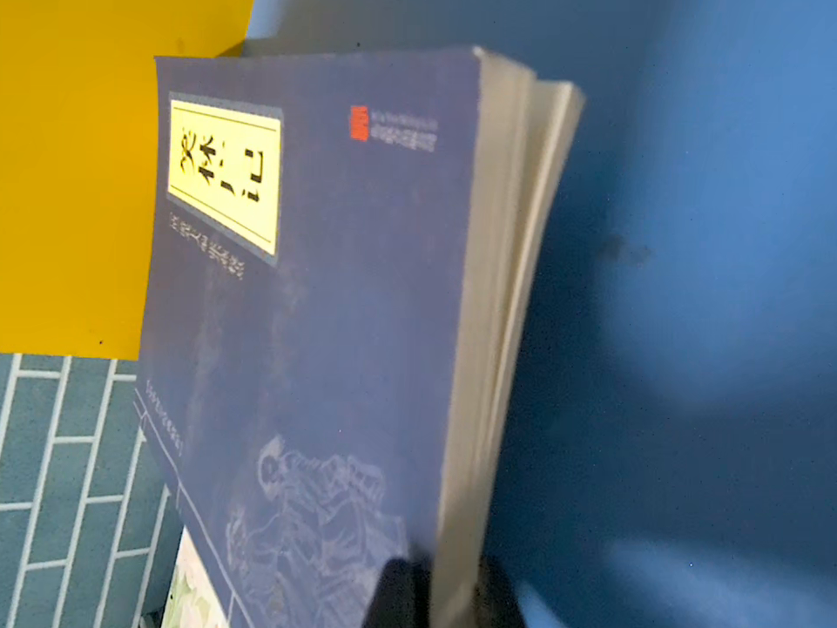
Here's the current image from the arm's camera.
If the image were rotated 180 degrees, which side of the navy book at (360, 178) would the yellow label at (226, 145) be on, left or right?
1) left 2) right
2)
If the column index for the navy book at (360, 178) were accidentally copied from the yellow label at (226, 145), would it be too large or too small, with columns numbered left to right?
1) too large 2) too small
2)
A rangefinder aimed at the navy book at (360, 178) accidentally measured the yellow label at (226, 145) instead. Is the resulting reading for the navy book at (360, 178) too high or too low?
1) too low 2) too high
2)
